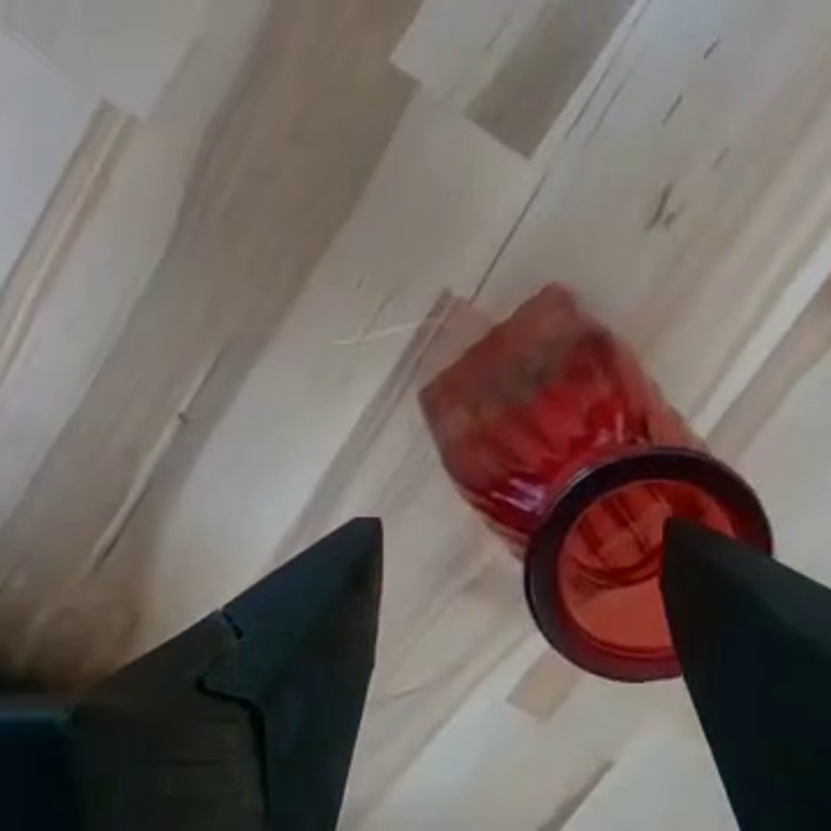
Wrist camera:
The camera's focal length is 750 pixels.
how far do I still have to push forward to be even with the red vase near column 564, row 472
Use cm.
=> 2.1
